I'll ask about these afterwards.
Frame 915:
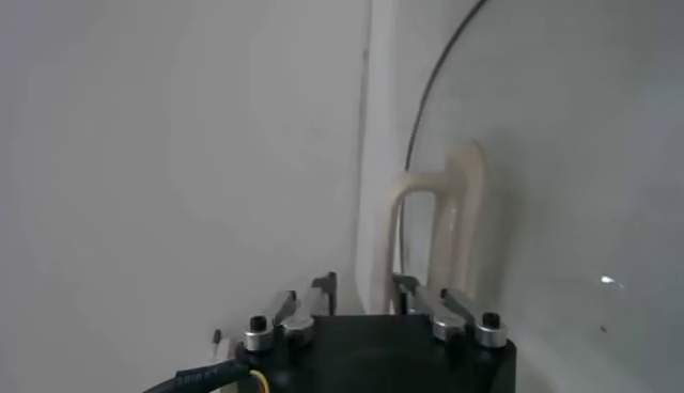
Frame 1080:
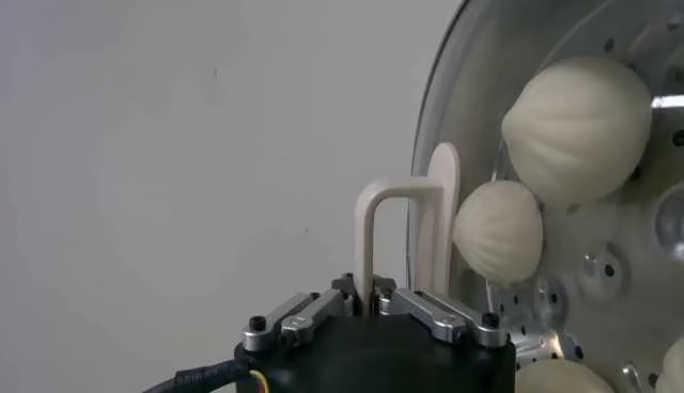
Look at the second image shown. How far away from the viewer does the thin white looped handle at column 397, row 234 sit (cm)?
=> From the look of it, the thin white looped handle at column 397, row 234 is 55.4 cm from the camera.
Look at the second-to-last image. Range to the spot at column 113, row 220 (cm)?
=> The distance from the camera to the spot at column 113, row 220 comes out to 48.6 cm.
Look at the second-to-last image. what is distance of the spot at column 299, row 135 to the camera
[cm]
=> The distance from the camera to the spot at column 299, row 135 is 49.6 cm.
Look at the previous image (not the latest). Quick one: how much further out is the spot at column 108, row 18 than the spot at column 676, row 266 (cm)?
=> Behind the spot at column 676, row 266, at a greater camera distance, sits the spot at column 108, row 18, by 30.7 cm.
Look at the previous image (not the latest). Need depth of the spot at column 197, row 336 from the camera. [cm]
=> The range from the camera to the spot at column 197, row 336 is 56.1 cm.
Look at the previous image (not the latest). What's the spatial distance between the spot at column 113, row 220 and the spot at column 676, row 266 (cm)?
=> In the real scene, the spot at column 113, row 220 and the spot at column 676, row 266 are separated by 56.6 cm, point to point.
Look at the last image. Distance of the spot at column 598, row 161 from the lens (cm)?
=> The spot at column 598, row 161 has a depth from the camera of 16.5 cm.
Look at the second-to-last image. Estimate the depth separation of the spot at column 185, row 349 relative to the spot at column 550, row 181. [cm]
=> Taking the spot at column 550, row 181 as the reference, the spot at column 185, row 349 is farther away by 40.7 cm.
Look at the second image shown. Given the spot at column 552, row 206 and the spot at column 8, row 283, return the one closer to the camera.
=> Between the spot at column 552, row 206 and the spot at column 8, row 283, the one that comes first in depth is the spot at column 552, row 206.
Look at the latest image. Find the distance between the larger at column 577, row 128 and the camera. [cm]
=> The depth of the larger at column 577, row 128 is 16.4 cm.
